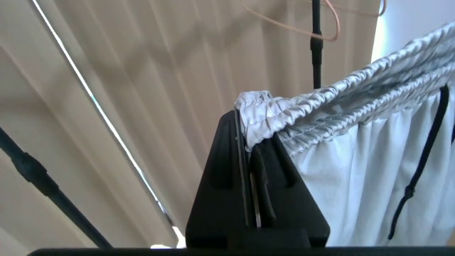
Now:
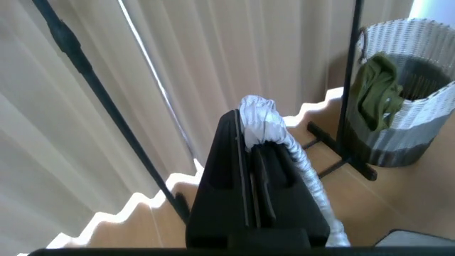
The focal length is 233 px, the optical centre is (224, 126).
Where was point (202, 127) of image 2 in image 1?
[180, 198]
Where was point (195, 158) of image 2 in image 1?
[175, 227]
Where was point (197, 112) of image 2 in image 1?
[175, 184]
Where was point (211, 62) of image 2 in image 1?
[186, 139]
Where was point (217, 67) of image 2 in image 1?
[192, 143]
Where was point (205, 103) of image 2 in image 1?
[182, 176]
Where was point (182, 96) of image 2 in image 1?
[158, 173]
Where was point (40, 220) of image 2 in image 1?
out of view
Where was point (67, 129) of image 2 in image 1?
[35, 220]
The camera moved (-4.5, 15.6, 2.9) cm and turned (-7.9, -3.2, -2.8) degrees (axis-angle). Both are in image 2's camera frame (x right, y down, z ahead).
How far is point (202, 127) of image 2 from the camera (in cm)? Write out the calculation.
Match in image 1: (180, 198)
Lens distortion: small
Corrected for the turn = (180, 198) rotated by (7.9, 3.2, 2.8) degrees = (192, 162)
Shift in y = 162 - 127 = 35 px
Pixels from centre = 162 - 126 = 36 px
Depth = (focal length · move down - pixels from centre · move ahead) / shift = (233 · 15.6 - 36 · 2.9) / 35 = (3634.8 - 104.4) / 35 = 3530.4 / 35 = 100.9 cm
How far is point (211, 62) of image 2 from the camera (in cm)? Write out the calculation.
Match in image 1: (186, 139)
Lens distortion: small
Corrected for the turn = (186, 139) rotated by (7.9, 3.2, 2.8) degrees = (199, 105)
Shift in y = 105 - 62 = 43 px
Pixels from centre = 105 - 126 = -21 px
Depth = (focal length · move down - pixels from centre · move ahead) / shift = (233 · 15.6 - (-21) · 2.9) / 43 = (3634.8 - (-60.9)) / 43 = 3695.7 / 43 = 85.9 cm
